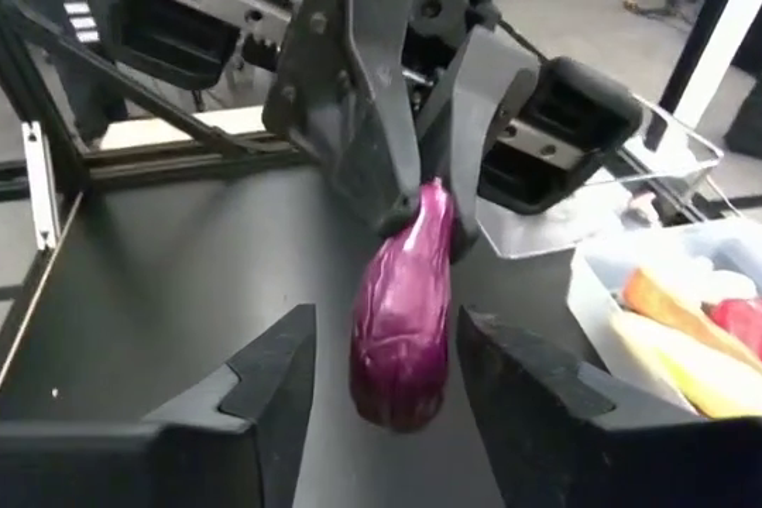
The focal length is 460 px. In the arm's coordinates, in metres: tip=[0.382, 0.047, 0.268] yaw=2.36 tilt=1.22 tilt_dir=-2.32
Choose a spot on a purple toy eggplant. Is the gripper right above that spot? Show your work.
Purple toy eggplant: at (402, 339)
Spot straight below the gripper: (399, 331)
Offset right in the image ≈ -0.001 m
Offset up in the image ≈ -0.012 m
Image right, in the arm's axes = (cos(yaw), sin(yaw)) = (cos(2.36), sin(2.36)) = (-0.710, 0.704)
Image up, in the arm's axes = (-sin(yaw), cos(yaw)) = (-0.704, -0.710)
Move = offset right × image right + offset up × image up = -0.001 × (-0.710, 0.704) + (-0.012) × (-0.704, -0.710) = (0.009, 0.008) m
New position = tip + move = (0.382, 0.047) + (0.009, 0.008) = (0.391, 0.055) m
Distance to move = √(0.009² + 0.008²) = 0.012 m
Lined up (within 0.02 m)? 0.012 < 0.02, so yes
